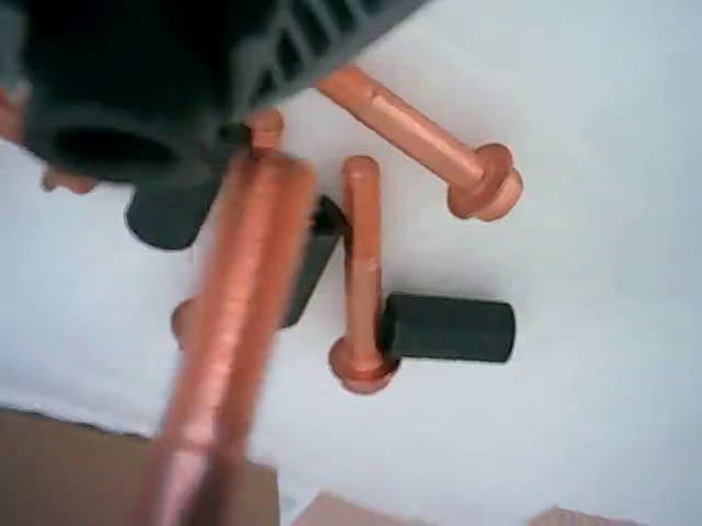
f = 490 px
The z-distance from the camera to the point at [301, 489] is 0.18 metres.
